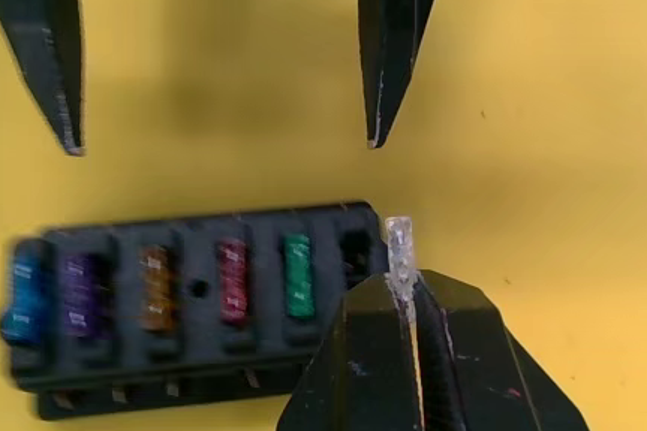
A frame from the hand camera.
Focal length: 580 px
1. To bring the purple fuse seen at x=80, y=282 toward the green fuse seen at x=300, y=303, should the gripper drag it rightward in the image?
yes
2. For a person facing the camera, which one is on their left, the red fuse seen at x=234, y=270 or the purple fuse seen at x=80, y=282?
the red fuse
